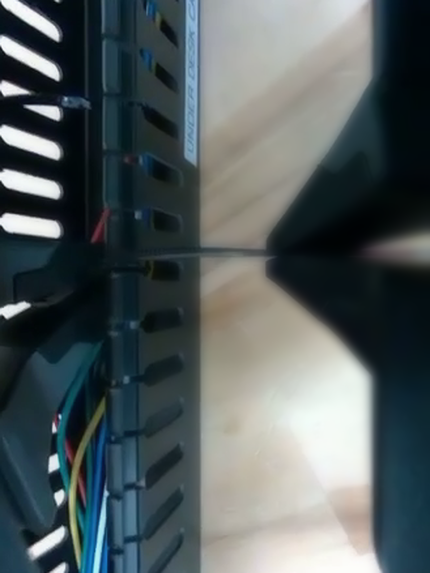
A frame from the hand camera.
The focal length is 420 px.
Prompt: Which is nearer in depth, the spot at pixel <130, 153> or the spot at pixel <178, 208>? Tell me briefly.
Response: the spot at pixel <130, 153>

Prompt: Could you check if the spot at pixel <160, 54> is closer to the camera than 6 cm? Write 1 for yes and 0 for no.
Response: 0

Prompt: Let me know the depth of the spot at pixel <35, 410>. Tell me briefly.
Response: Somewhere near 9.3 cm.

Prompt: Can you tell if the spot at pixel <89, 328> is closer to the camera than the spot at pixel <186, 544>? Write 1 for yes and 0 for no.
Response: 1

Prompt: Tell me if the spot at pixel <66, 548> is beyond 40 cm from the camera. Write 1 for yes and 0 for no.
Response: 0

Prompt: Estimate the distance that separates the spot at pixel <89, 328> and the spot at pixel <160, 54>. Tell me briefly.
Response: roughly 8.3 cm

